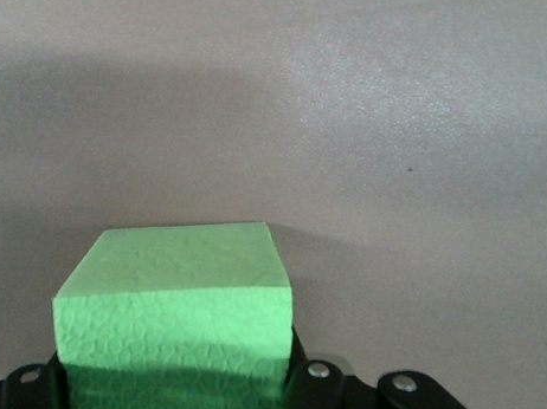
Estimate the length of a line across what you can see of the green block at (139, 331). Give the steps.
Actual span: about 5.8 cm
Endpoints: (56, 331), (290, 331)
Span in pixels = 290 - 56 = 234 px
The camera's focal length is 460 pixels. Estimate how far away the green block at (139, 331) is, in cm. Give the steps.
Distance = focal length * actual span / span in pixels = 460 * 5.8 / 234 = 11.4 cm
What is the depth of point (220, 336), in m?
0.11
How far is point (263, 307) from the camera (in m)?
0.11
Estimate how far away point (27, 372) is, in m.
0.11
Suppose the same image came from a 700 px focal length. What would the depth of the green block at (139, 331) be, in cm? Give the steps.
Distance = focal length * actual span / span in pixels = 700 * 5.8 / 234 = 17.4 cm
